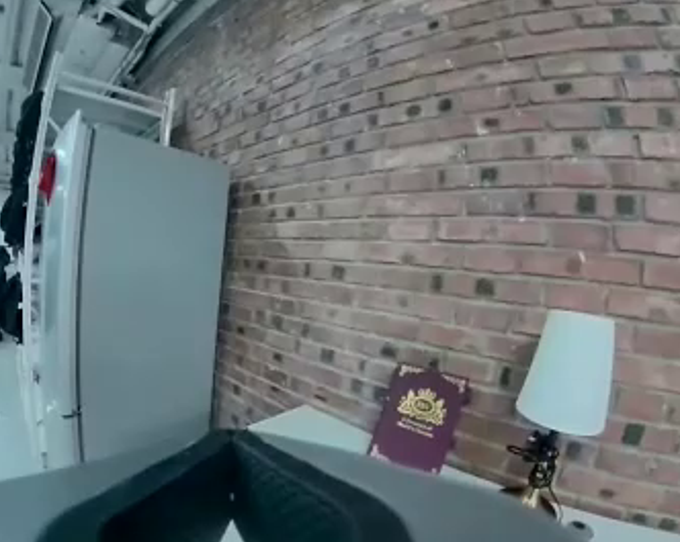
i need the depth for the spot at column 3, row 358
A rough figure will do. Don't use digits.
one hundred eighty-one centimetres
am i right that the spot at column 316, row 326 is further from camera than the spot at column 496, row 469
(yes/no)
yes
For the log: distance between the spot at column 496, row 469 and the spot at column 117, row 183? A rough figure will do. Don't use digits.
one hundred sixteen centimetres
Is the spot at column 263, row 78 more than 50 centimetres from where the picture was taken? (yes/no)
yes
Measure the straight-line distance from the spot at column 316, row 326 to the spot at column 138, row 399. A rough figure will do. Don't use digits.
sixty centimetres
